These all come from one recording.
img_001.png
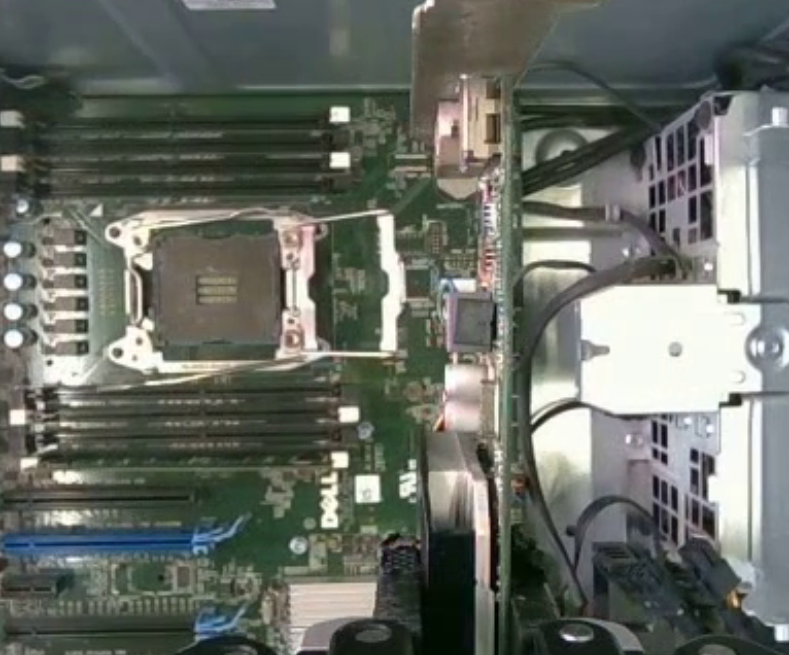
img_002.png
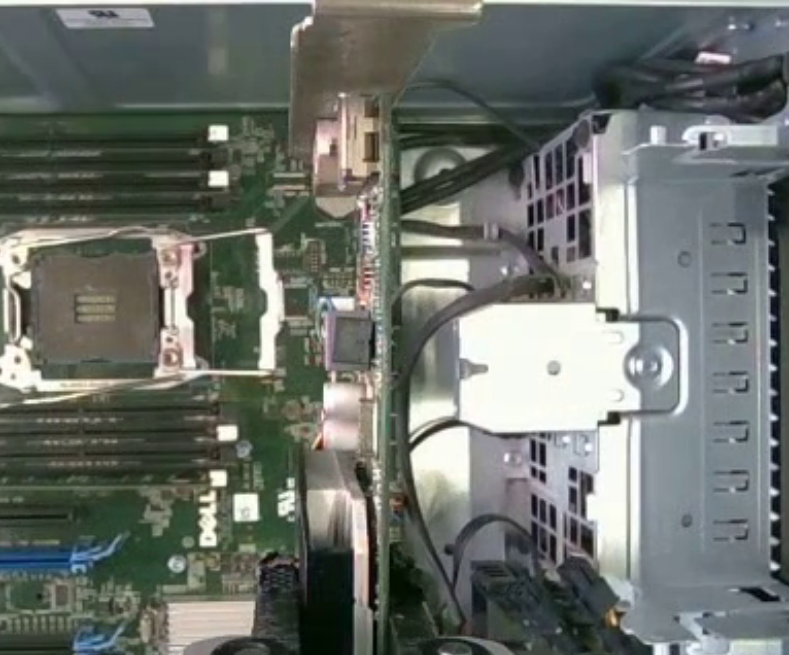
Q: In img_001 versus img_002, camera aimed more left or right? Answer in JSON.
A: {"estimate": "left"}
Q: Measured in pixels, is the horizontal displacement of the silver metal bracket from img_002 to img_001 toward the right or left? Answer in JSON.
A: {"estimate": "right"}
